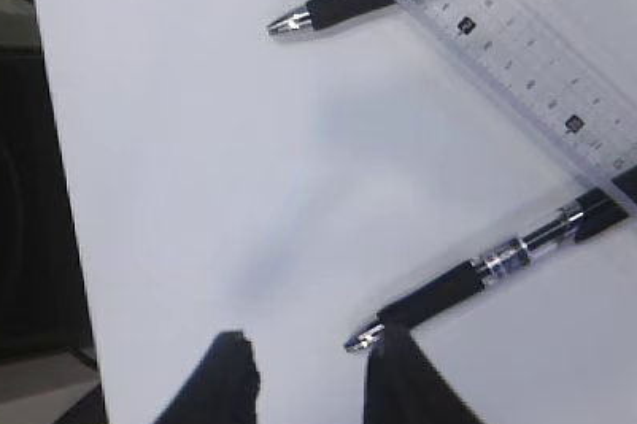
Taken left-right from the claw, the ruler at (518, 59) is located 3 inches to the right.
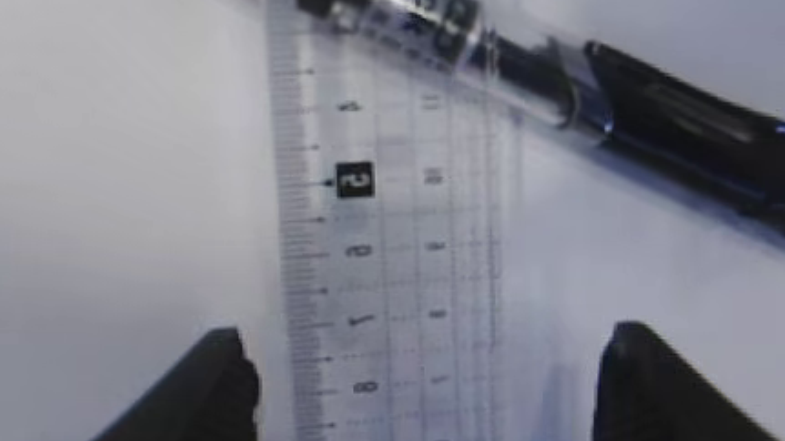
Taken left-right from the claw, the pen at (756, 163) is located 2 inches to the right.
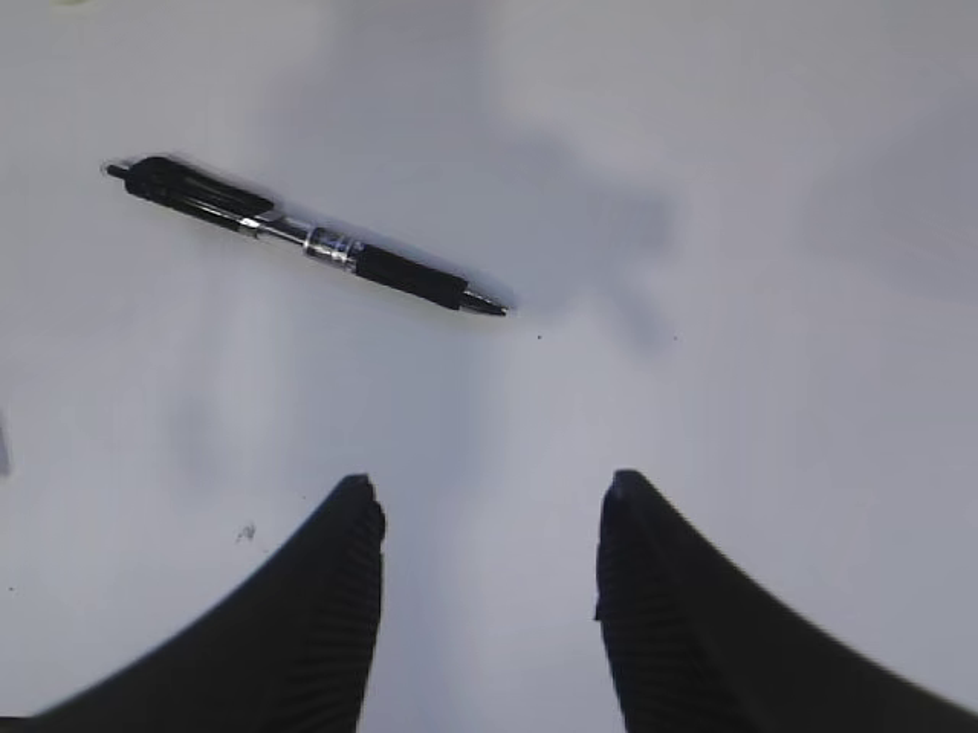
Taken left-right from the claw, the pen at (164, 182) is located 4 inches to the left.
